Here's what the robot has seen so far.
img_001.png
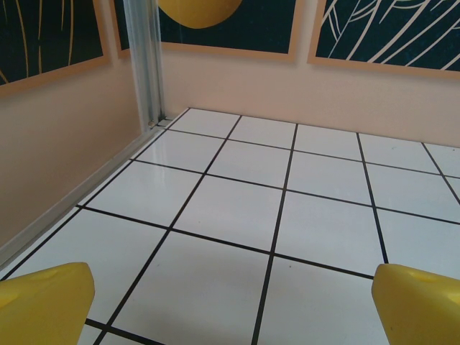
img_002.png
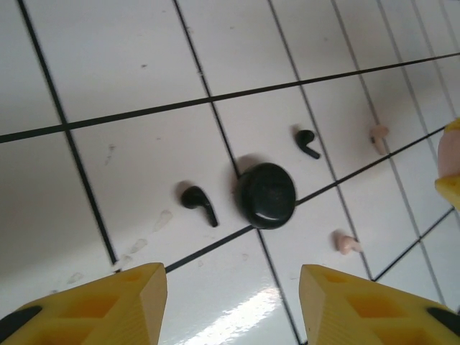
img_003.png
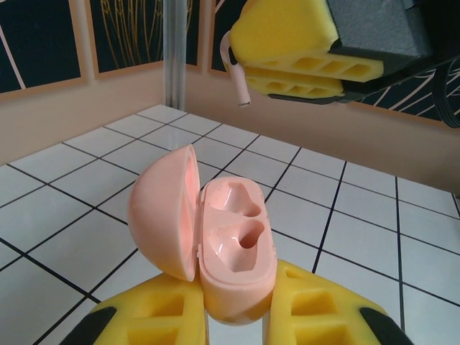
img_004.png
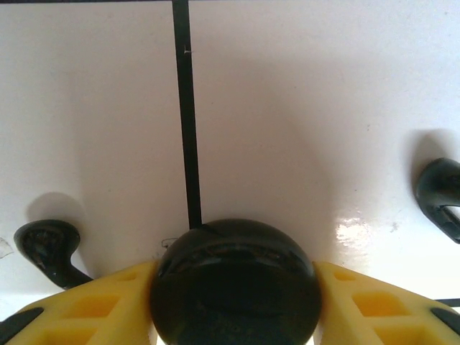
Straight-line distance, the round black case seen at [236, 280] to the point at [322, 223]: 3.6 centimetres.
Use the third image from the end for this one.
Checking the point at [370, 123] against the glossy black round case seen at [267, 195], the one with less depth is the glossy black round case seen at [267, 195].
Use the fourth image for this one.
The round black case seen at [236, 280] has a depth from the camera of 7.1 centimetres.
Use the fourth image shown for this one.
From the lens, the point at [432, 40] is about 7.4 centimetres away.
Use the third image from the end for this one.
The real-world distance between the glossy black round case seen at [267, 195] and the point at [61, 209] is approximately 12.6 centimetres.
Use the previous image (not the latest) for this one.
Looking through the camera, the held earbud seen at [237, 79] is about 11.8 centimetres away.
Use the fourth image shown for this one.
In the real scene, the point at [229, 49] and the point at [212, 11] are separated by 0.9 centimetres, point to point.
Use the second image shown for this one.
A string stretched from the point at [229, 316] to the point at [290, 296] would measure 5.3 centimetres.
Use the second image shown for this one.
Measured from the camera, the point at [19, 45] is 15.8 centimetres away.
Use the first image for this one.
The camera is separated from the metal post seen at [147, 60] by 48.4 centimetres.
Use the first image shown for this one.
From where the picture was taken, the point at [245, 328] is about 19.8 centimetres away.
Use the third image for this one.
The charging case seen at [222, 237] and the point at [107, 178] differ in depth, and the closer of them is the charging case seen at [222, 237].
